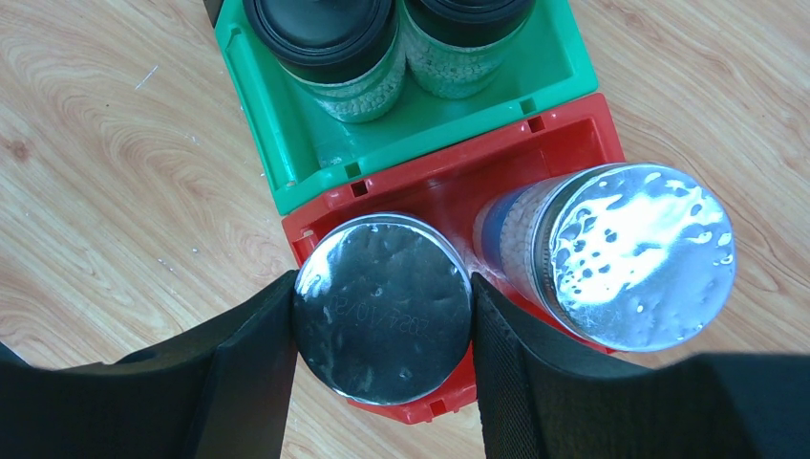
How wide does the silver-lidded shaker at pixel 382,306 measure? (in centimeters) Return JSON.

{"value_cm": 5.2}

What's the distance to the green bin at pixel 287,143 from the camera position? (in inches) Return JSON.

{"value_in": 9.3}

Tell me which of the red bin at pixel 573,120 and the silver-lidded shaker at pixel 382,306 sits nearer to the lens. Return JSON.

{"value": "silver-lidded shaker"}

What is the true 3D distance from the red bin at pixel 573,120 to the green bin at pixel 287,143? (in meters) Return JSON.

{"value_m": 0.153}

